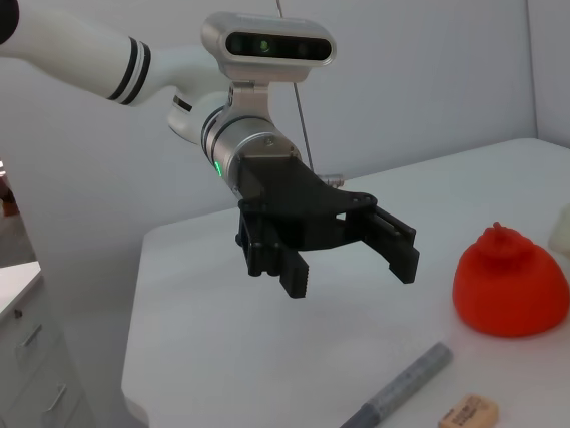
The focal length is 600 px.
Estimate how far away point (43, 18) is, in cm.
45.4
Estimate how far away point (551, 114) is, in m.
0.908
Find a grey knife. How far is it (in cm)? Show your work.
Pixel: (401, 386)
Edges: (390, 382), (406, 401)
Size in the image = √((406 − 390)² + (401 − 382)²) = 25 px
Physical size ≈ 1.6 cm
Distance from the camera = focal length × physical size / size in the image = 600 × 1.6 / 25 = 38.4 cm
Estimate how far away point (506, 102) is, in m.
0.949
